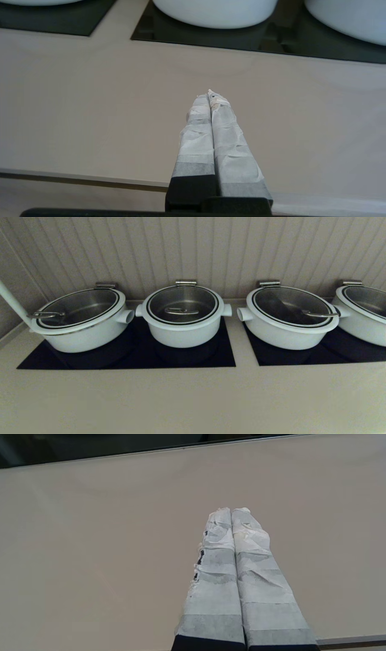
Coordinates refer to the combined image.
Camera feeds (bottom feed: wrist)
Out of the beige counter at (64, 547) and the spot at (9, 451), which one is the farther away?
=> That's the spot at (9, 451).
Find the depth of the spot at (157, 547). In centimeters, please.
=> About 29 centimeters.
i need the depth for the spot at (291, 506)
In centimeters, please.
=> Roughly 30 centimeters.
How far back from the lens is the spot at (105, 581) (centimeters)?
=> About 27 centimeters from the camera.
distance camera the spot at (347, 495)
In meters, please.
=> It's roughly 0.29 meters from the lens.
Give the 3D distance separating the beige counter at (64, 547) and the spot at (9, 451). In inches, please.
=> About 10 inches.
